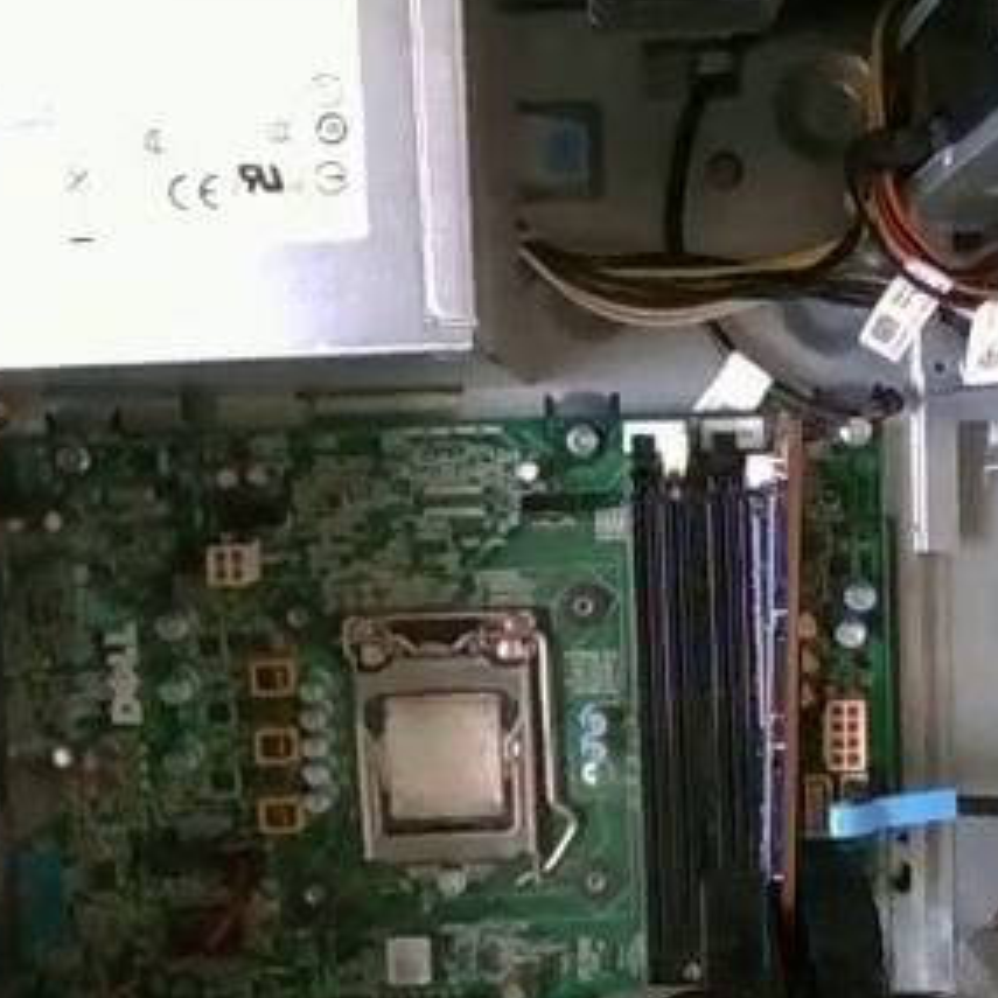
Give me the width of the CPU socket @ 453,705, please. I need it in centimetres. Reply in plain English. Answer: To grasp the CPU socket @ 453,705, the gripper must open about 4.9 cm.
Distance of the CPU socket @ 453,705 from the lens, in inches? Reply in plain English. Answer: The camera sees the CPU socket @ 453,705 at a depth of 14.3 in.
